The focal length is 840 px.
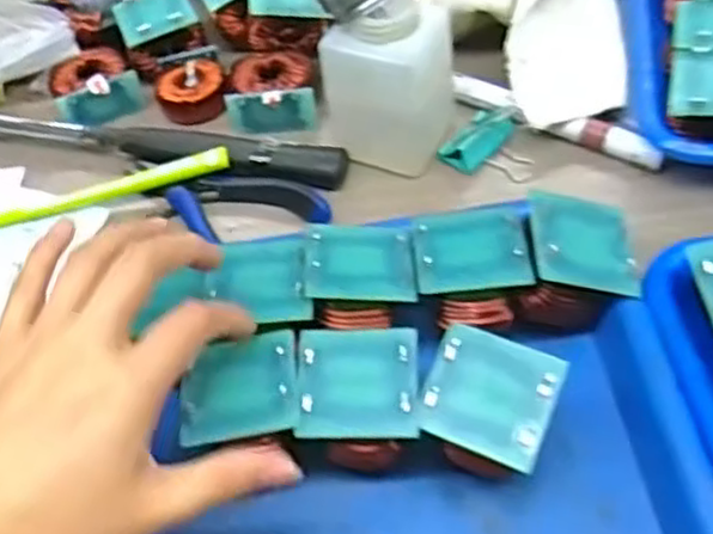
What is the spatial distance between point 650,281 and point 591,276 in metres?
0.029

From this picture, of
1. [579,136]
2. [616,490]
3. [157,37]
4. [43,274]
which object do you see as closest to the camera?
[43,274]

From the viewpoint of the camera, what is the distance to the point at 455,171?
464 millimetres

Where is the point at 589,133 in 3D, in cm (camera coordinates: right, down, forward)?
(12.4, -7.2, 45.3)

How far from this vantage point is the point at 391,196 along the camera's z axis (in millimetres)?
470

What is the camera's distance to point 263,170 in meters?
0.461

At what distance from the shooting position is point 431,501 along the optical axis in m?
0.346

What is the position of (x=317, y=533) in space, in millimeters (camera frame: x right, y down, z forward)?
(-16, 107, 346)

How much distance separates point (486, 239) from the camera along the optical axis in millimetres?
370

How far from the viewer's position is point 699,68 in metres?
0.420

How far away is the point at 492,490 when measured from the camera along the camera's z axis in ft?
1.138

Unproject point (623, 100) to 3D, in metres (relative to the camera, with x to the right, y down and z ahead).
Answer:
(0.145, -0.091, 0.460)

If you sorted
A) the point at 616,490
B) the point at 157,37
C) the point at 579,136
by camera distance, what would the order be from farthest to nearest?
the point at 157,37 > the point at 579,136 > the point at 616,490

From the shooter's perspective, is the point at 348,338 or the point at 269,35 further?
the point at 269,35

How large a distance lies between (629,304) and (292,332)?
143 mm

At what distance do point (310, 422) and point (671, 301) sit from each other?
0.158 meters

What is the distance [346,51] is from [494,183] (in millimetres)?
108

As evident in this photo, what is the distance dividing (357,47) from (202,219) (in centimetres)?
12.3

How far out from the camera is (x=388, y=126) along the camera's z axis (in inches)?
17.50

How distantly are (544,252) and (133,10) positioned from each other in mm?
314

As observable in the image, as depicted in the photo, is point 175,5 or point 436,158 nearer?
point 436,158

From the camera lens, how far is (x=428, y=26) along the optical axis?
41.4 cm

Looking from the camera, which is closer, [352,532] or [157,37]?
[352,532]
